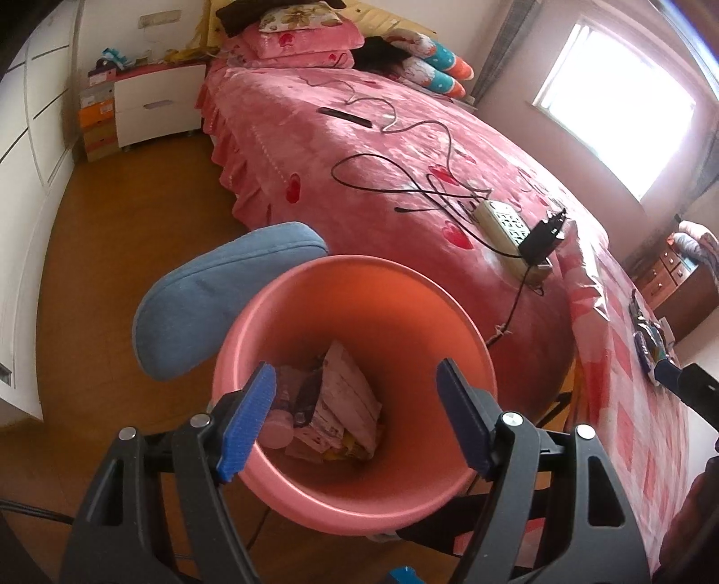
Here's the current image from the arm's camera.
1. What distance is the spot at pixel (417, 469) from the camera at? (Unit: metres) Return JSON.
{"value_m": 0.221}
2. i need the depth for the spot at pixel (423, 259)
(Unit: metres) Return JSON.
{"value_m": 0.334}
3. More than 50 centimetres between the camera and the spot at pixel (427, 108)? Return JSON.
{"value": true}
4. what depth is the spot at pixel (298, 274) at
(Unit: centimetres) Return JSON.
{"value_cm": 20.9}
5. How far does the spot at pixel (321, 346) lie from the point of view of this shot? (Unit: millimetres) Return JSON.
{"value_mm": 313}
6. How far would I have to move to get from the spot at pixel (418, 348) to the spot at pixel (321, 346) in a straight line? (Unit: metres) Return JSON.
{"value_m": 0.109}
